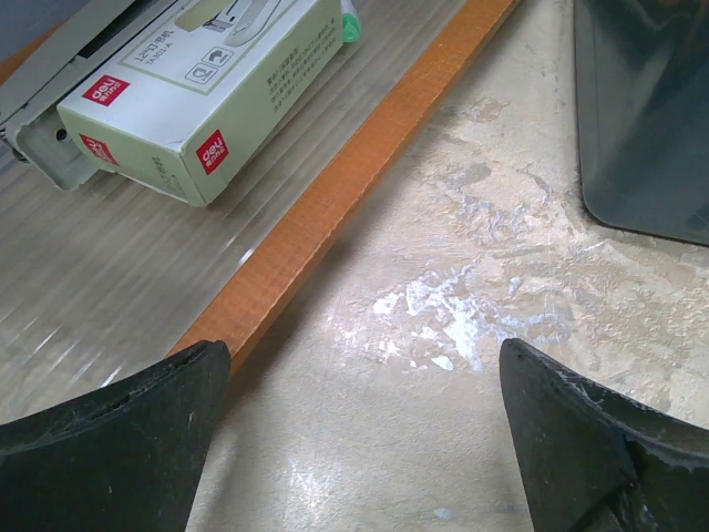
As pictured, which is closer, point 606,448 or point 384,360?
point 606,448

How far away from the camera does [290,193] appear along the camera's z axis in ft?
0.687

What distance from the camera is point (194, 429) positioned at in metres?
0.125

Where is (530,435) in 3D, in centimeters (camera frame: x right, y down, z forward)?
(4.4, 4.2, 11.5)

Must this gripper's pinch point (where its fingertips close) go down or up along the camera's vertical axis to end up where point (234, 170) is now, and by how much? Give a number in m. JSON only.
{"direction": "up", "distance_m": 0.063}

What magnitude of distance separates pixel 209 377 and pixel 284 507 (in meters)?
0.059

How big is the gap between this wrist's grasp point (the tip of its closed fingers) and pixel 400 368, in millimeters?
40

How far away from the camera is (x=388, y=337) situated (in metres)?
0.188

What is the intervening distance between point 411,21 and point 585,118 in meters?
0.108

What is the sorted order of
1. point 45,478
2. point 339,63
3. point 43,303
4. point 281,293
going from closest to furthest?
1. point 45,478
2. point 281,293
3. point 43,303
4. point 339,63

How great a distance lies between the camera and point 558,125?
236mm

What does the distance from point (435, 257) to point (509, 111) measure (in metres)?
0.096

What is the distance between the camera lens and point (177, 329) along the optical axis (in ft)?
0.607

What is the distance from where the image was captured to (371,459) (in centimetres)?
16.8

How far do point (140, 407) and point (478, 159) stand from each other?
7.24 inches

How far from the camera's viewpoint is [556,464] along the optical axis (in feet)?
0.318

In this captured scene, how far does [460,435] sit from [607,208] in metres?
0.111

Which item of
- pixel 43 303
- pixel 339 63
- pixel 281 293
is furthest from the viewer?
pixel 339 63

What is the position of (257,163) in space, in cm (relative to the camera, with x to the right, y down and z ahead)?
(-4.3, -4.6, 21.7)

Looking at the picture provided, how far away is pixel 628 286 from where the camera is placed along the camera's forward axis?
0.640 feet

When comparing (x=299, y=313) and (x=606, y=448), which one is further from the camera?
(x=299, y=313)

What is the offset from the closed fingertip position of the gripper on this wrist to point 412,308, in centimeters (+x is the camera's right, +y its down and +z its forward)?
(2.1, -0.8, 4.5)

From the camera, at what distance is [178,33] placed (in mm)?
188

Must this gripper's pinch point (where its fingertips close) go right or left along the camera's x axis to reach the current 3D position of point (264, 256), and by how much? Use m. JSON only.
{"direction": "left", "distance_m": 0.035}

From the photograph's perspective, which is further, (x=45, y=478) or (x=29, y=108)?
(x=29, y=108)

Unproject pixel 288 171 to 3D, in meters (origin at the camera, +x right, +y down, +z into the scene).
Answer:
(-0.029, -0.042, 0.215)

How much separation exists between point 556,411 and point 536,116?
0.186m
